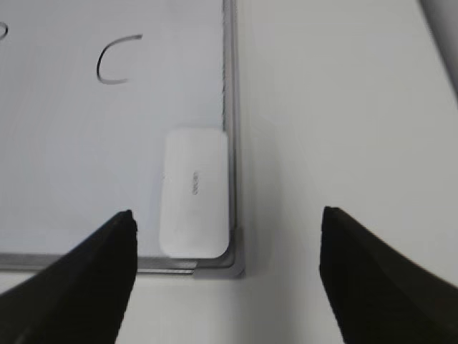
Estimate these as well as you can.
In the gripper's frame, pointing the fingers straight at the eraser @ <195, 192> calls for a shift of 1 inch to the left and 4 inches down.
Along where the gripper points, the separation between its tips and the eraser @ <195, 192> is 8 inches.
